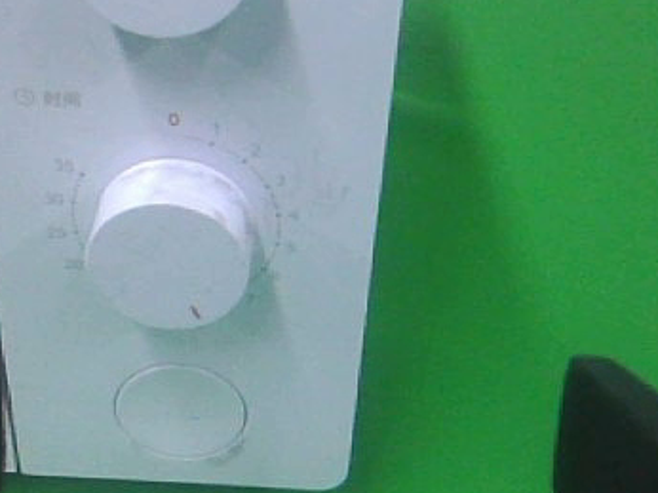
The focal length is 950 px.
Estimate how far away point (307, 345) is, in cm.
24.0
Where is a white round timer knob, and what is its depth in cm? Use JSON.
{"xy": [174, 240], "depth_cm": 20.4}
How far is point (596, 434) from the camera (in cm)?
11.1
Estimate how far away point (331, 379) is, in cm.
24.7
